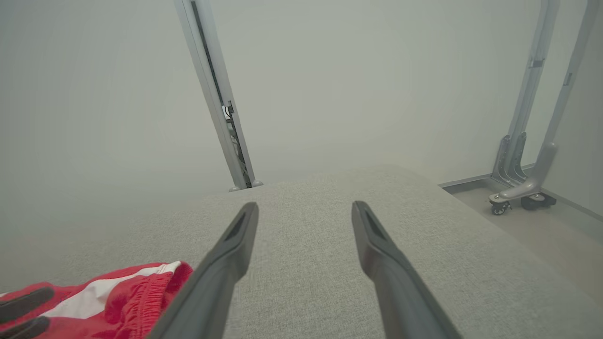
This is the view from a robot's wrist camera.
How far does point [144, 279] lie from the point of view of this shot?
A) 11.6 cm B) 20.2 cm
B) 20.2 cm

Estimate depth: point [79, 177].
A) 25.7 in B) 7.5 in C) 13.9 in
A) 25.7 in

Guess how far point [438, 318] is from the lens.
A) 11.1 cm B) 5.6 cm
B) 5.6 cm

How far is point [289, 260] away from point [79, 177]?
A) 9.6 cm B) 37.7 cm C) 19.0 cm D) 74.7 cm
D) 74.7 cm

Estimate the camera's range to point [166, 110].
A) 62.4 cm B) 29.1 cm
A) 62.4 cm

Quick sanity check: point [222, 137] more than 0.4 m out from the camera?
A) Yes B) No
A) Yes

